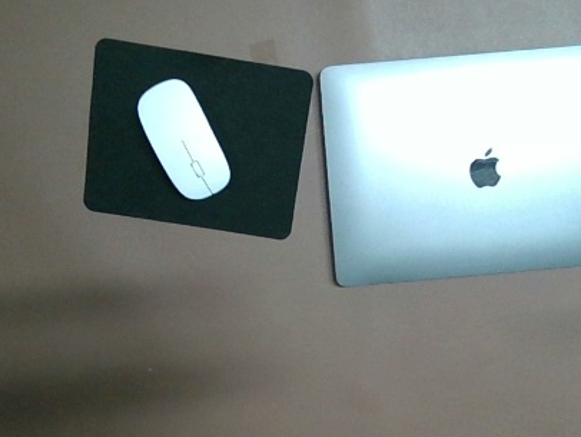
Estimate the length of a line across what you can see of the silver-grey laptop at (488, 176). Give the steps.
Physical span ≈ 20.9 cm
Edges: (478, 55), (496, 272)
Span in pixels = √((496 − 478)² + (272 − 55)²) = 218 px
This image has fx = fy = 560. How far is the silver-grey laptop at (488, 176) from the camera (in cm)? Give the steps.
Depth = focal length × physical span ÷ span in pixels = 560 × 20.9 ÷ 218 = 53.7 cm
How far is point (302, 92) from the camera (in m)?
0.53
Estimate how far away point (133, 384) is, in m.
0.58
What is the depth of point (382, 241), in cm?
55.3
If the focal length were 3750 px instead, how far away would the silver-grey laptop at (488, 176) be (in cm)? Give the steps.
Depth = focal length × physical span ÷ span in pixels = 3750 × 20.9 ÷ 218 = 359.5 cm
